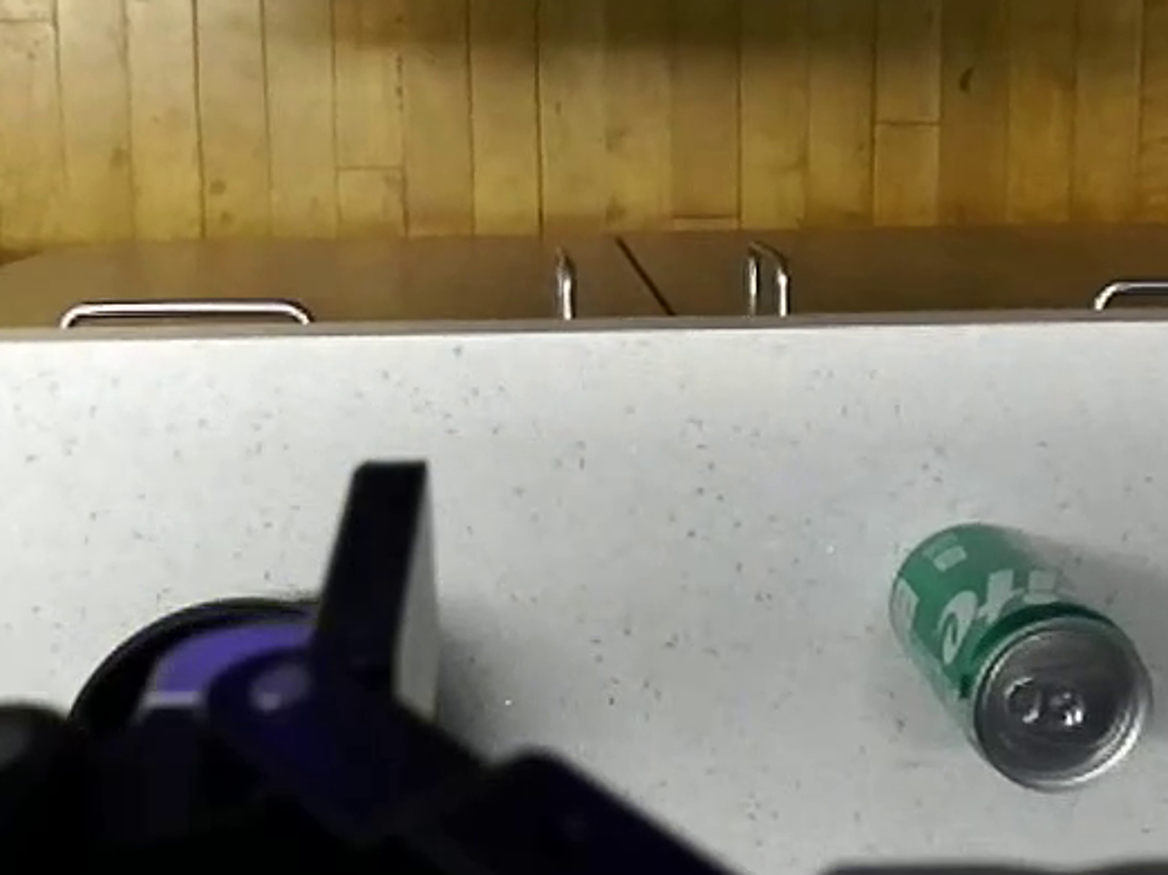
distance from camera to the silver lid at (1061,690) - 0.492 m
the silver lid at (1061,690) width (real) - 0.055 m
